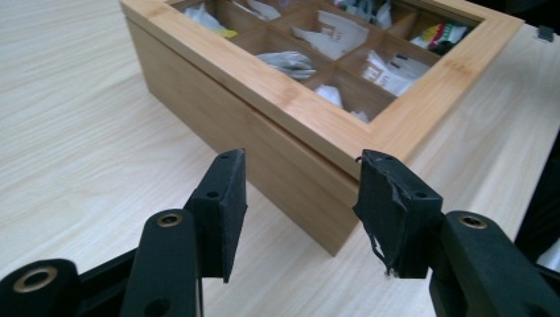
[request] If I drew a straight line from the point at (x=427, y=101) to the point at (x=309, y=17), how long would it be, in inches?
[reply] The distance is about 5.9 inches.
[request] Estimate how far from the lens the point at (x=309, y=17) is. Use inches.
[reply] 10.2 inches from the camera.
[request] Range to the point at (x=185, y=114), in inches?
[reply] The point at (x=185, y=114) sits about 9.6 inches away.
